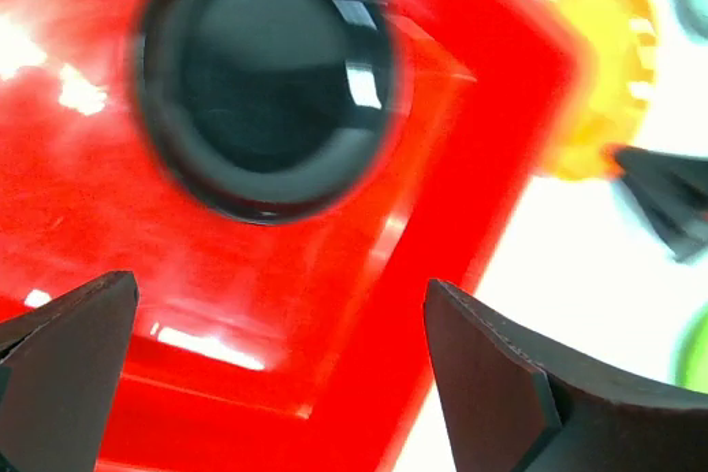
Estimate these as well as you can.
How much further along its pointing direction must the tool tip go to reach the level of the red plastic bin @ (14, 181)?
around 3.6 inches
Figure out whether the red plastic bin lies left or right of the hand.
left
